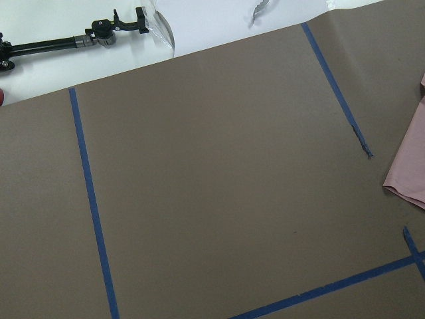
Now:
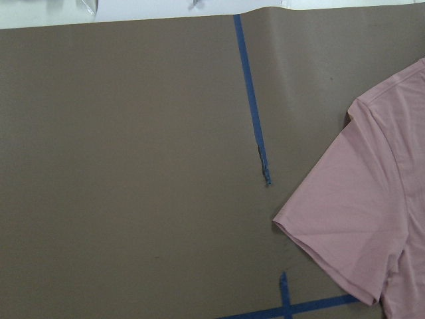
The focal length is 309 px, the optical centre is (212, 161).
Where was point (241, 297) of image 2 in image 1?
[374, 254]
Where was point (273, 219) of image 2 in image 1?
[383, 184]
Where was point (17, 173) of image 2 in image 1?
[163, 184]
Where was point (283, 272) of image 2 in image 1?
[405, 227]
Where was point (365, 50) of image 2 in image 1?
[421, 30]
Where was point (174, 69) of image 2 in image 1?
[265, 77]
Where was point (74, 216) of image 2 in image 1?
[217, 210]
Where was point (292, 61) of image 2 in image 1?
[361, 51]
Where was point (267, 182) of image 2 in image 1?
[369, 155]
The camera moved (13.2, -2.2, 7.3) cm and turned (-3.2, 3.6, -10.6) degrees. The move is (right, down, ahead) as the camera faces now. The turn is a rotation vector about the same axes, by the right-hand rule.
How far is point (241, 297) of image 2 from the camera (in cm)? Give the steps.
Same point in image 1: (374, 254)
Lens distortion: small
Without the rotation = (374, 254) rotated by (3.2, -3.6, 10.6) degrees = (330, 258)
Shift in x = 330 − 241 = 89 px
Pixels from centre = 330 − 212 = 118 px
Depth = (focal length × move right − pixels from centre × move ahead) / shift = (309 × 13.2 − 118 × 7.3) / 89 = (4078.8 − 861.4) / 89 = 3217.4 / 89 = 36.2 cm
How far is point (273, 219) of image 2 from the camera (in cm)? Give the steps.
Same point in image 1: (383, 184)
Lens distortion: small
Without the rotation = (383, 184) rotated by (3.2, -3.6, 10.6) degrees = (353, 195)
Shift in x = 353 − 273 = 80 px
Pixels from centre = 353 − 212 = 141 px
Depth = (focal length × move right − pixels from centre × move ahead) / shift = (309 × 13.2 − 141 × 7.3) / 80 = (4078.8 − 1029.3) / 80 = 3049.5 / 80 = 38.1 cm
